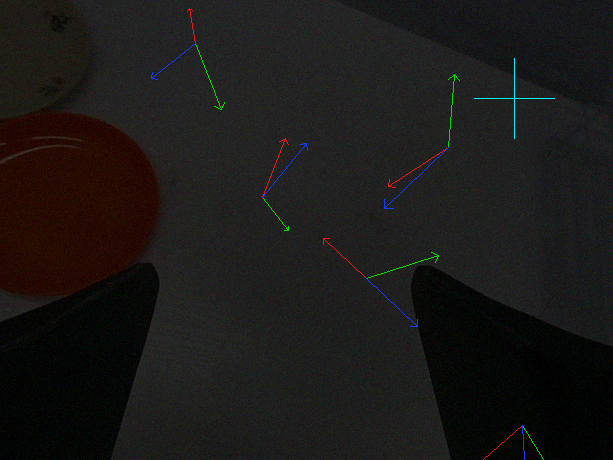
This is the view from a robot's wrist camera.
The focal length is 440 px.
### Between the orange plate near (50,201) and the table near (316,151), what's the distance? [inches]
Roughly 9.4 inches.

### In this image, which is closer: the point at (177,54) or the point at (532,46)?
The point at (177,54), I think.

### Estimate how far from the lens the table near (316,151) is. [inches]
Estimated at 16.9 inches.

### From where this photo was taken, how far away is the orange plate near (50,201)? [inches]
13.4 inches, roughly.

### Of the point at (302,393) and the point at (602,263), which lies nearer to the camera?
It looks like the point at (302,393) is nearer.

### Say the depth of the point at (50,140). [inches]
Approximately 13.8 inches.

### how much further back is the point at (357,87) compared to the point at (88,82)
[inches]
by 3.4 inches

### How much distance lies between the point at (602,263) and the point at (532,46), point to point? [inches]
My estimate is 11.4 inches.

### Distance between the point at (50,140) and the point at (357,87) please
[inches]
That's roughly 11.9 inches.

